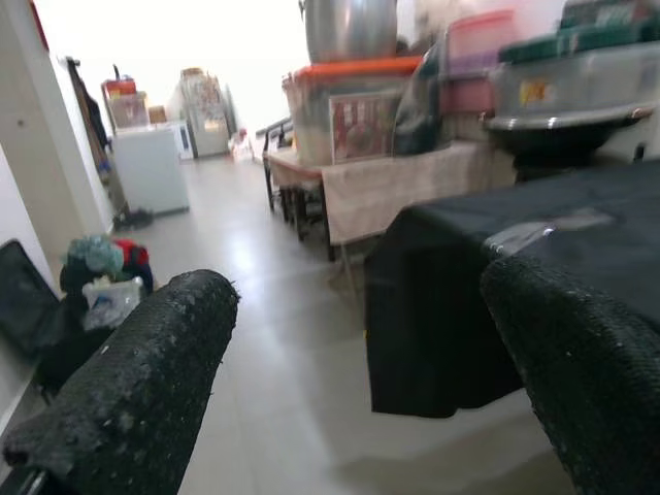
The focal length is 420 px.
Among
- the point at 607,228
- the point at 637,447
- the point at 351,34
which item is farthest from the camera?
the point at 351,34

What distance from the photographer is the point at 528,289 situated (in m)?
0.09

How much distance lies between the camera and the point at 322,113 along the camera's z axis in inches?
44.69

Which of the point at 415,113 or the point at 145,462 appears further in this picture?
the point at 415,113

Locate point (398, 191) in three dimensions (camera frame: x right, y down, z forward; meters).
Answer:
(0.193, -0.152, 1.217)

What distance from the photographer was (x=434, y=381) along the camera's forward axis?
2.616ft

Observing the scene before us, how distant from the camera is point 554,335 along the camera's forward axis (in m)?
0.08

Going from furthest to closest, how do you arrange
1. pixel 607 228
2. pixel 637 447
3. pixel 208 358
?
pixel 607 228
pixel 208 358
pixel 637 447

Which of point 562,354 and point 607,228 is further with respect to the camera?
point 607,228

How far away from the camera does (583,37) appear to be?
36.06 inches

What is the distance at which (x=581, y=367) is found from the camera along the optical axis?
0.228ft

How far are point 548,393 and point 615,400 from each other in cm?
1.7

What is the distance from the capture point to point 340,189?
3.795 feet

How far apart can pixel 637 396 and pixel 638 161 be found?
978 millimetres

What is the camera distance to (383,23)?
116.4cm

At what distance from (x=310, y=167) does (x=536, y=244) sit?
2.604 feet

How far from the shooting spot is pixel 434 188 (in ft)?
4.11

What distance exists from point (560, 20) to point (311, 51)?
0.69 m

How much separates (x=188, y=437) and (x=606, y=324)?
2.86 inches

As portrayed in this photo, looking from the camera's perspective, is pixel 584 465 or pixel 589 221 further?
pixel 589 221

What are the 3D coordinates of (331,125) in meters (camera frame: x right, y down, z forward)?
(-0.001, -0.320, 1.135)

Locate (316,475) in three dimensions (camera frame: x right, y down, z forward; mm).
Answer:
(-35, 527, 948)
